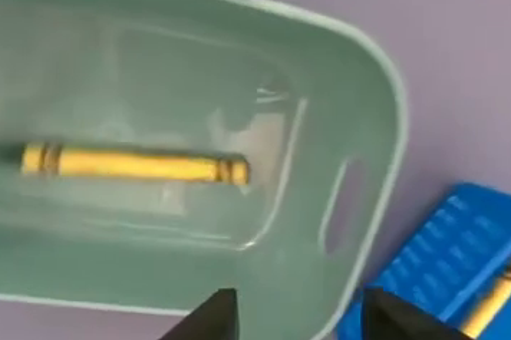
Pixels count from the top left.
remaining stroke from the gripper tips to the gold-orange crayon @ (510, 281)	4 inches
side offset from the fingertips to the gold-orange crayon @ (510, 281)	Right by 4 inches
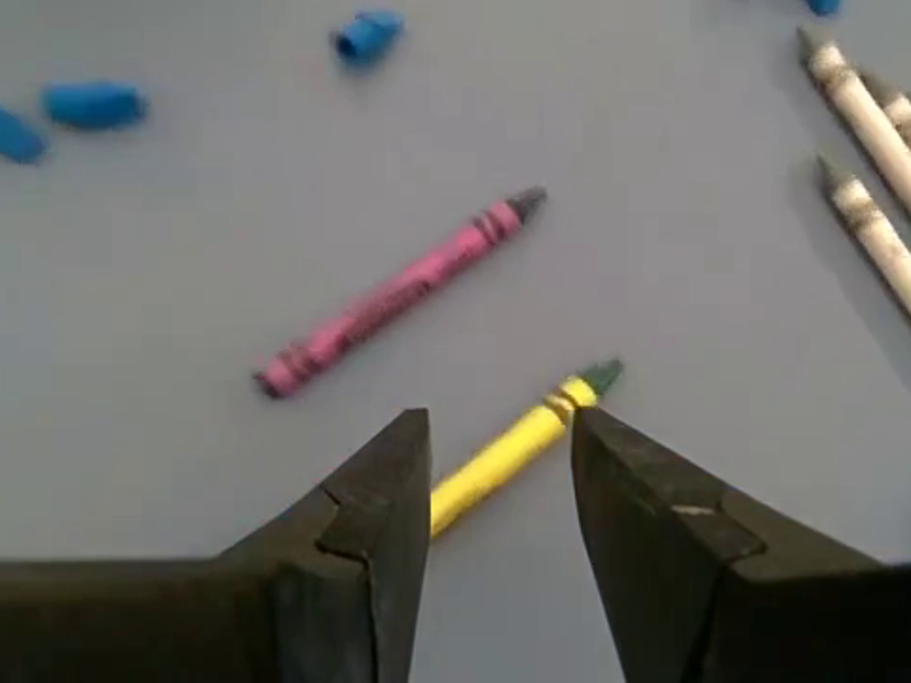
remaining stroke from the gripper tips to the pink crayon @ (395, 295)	2 inches
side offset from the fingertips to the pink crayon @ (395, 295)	Left by 1 inch
